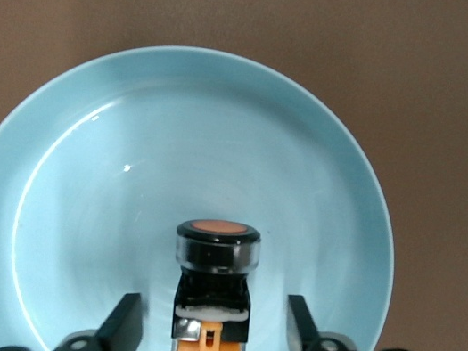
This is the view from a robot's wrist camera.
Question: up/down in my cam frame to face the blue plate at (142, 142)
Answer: up

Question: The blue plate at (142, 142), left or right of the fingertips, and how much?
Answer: left 3.1 centimetres

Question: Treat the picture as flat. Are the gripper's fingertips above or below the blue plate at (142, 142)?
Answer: below

